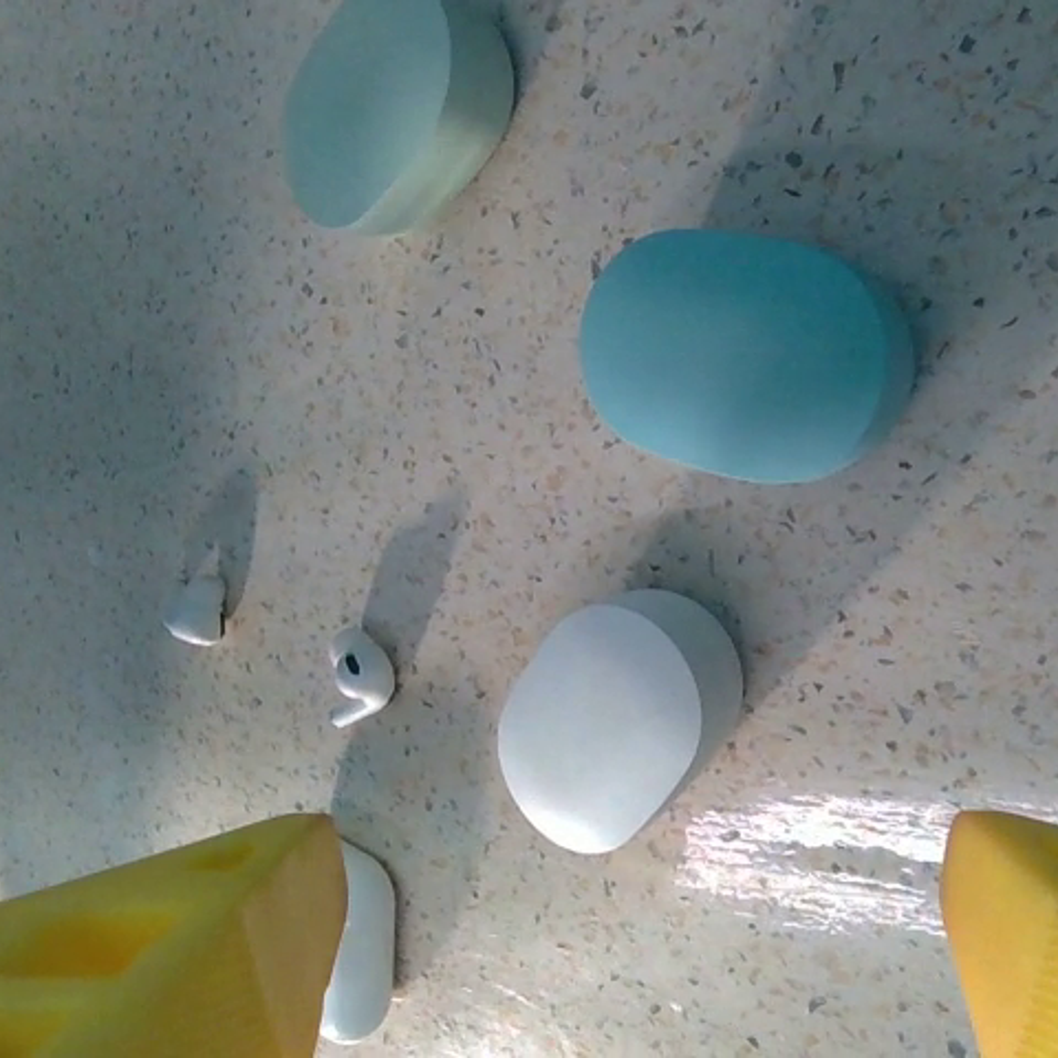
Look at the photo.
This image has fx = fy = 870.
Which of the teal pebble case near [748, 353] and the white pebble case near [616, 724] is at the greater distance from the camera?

the white pebble case

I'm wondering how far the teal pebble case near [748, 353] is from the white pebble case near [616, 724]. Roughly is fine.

about 3 in

